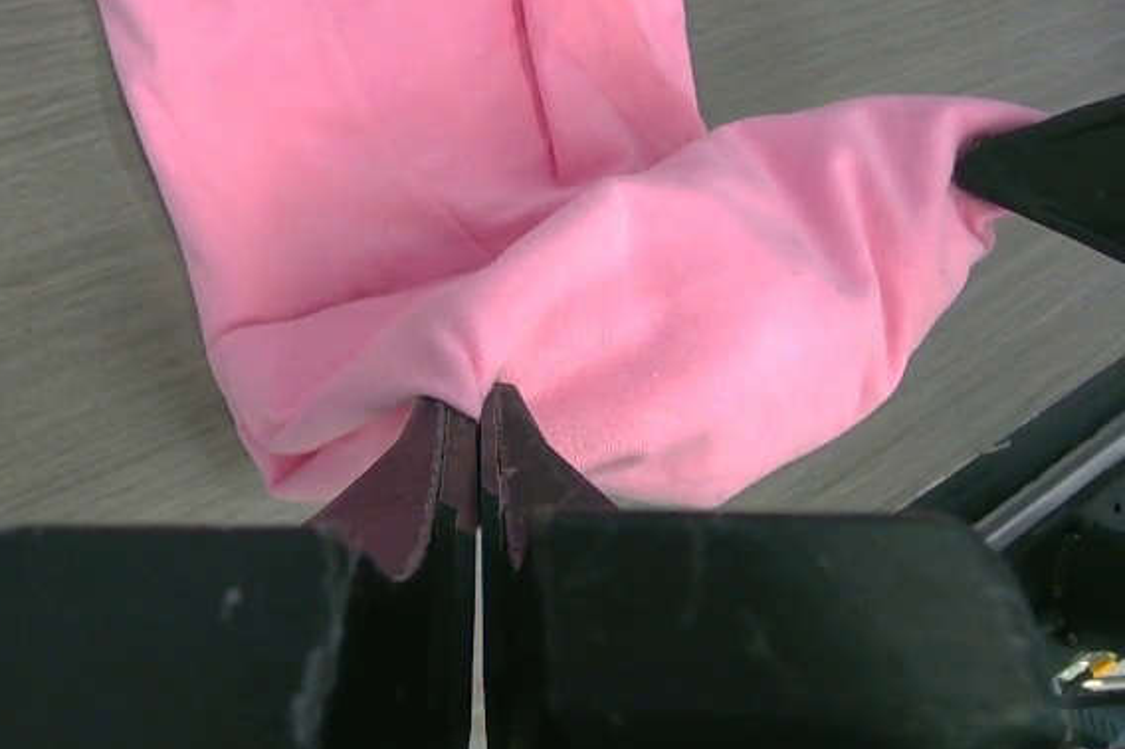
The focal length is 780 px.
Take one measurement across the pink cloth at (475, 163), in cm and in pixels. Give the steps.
Actual size ≈ 22.9 cm
Edge pixels: (153, 163), (951, 163)
Apparent size = 951 − 153 = 798 px
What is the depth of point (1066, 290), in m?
0.445
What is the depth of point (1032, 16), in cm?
44.9
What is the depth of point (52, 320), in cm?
23.7
